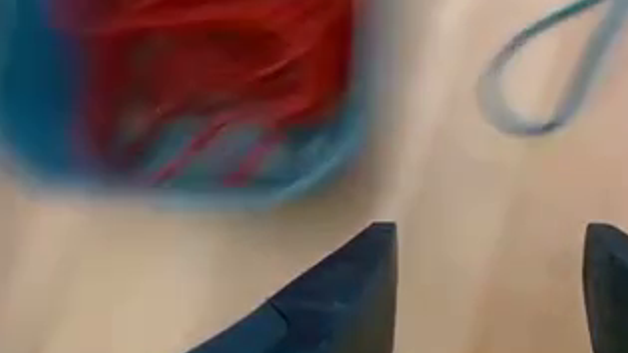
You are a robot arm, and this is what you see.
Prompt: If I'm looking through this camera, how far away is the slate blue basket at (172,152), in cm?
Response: 22.3 centimeters or so.

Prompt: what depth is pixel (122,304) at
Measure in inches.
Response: It's 9.3 inches away.

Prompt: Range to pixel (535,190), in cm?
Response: Pixel (535,190) sits about 21.4 centimeters away.

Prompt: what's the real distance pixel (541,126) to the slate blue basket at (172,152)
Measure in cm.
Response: Somewhere around 12.5 centimeters.

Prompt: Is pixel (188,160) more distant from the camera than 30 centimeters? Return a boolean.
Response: False

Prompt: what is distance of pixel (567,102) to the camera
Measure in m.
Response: It's 0.216 meters away.

